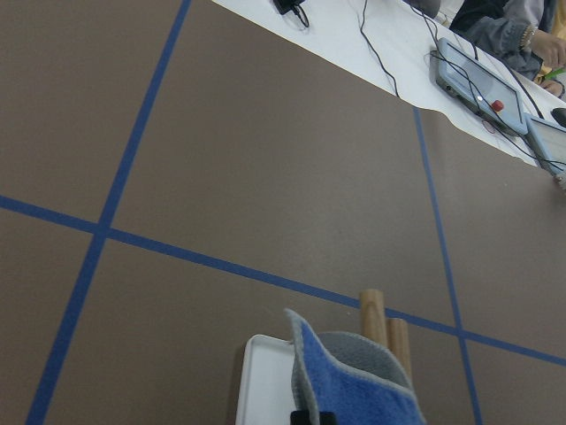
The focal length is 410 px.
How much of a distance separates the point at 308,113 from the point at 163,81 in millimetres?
193

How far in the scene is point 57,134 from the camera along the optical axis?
0.366 meters

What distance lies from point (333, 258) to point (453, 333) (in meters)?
0.170

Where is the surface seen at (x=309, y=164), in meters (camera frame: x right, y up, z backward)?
(0.033, 0.062, -0.505)

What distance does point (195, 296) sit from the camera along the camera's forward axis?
351 mm

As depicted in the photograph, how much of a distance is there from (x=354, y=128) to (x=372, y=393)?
0.435 metres

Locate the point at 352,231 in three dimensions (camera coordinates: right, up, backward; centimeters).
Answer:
(8.0, -1.9, -48.0)

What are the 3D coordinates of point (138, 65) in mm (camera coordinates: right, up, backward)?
(-159, 164, -452)

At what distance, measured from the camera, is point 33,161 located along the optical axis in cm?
34.2

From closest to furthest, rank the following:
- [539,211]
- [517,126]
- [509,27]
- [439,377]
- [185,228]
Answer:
1. [185,228]
2. [439,377]
3. [539,211]
4. [517,126]
5. [509,27]

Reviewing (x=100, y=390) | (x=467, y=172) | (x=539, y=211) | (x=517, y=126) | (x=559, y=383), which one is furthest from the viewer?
(x=517, y=126)

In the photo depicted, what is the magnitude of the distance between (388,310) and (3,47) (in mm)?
463

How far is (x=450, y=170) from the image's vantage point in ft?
2.150

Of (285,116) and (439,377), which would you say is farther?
(285,116)

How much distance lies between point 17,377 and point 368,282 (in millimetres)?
327

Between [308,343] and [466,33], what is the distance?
62.94 inches

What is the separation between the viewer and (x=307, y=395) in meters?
0.189

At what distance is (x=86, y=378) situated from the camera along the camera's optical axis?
0.930ft

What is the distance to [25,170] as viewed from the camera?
33.6 cm

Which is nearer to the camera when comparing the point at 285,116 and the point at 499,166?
the point at 285,116

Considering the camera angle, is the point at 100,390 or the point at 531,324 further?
the point at 531,324

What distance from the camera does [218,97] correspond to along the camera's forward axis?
0.488m

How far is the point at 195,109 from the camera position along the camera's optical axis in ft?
1.512
